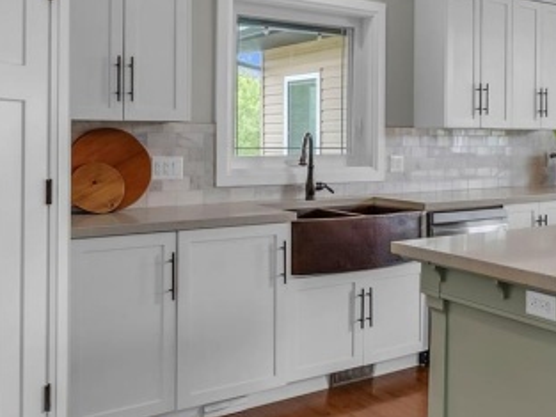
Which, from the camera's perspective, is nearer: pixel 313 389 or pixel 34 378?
pixel 34 378

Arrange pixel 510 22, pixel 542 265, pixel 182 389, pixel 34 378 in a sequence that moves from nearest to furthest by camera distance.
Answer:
1. pixel 542 265
2. pixel 34 378
3. pixel 182 389
4. pixel 510 22

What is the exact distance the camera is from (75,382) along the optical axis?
2956 millimetres

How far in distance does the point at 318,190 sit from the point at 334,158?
295mm

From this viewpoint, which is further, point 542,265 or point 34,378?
point 34,378

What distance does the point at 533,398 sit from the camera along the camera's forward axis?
6.61 feet

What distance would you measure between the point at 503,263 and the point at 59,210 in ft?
5.21

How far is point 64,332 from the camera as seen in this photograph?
269 centimetres

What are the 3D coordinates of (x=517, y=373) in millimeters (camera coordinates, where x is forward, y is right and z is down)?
(2066, 744, 505)

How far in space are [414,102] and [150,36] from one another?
189 centimetres

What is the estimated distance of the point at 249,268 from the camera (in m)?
3.23

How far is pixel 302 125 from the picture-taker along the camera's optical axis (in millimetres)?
4170

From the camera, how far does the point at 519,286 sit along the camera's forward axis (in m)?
2.01

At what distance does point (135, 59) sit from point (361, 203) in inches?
58.3

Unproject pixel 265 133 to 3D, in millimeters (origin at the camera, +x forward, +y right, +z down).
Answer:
(4050, -50, -448)

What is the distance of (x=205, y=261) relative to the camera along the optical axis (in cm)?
312

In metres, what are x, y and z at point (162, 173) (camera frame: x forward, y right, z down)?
(3.64, -0.56, -0.20)

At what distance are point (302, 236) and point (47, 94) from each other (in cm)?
134

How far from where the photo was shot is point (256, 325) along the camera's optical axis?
10.8ft

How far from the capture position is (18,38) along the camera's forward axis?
239cm

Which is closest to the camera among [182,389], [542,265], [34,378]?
[542,265]

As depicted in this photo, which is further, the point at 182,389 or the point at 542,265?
the point at 182,389

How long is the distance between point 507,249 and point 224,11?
2.18m
